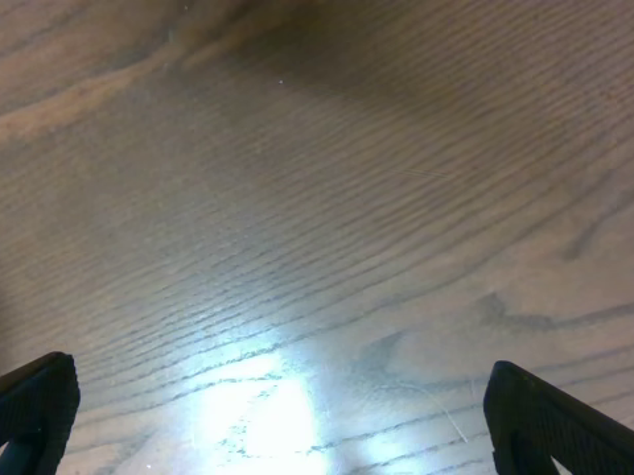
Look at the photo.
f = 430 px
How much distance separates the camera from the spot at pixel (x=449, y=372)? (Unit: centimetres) 25 cm
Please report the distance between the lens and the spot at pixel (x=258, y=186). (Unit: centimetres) 23 cm
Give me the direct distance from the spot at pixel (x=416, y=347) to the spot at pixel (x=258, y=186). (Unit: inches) 5 in
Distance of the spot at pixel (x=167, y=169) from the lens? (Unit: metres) 0.23 m
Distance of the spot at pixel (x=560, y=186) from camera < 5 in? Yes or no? no
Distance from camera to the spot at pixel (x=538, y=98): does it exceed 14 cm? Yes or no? yes
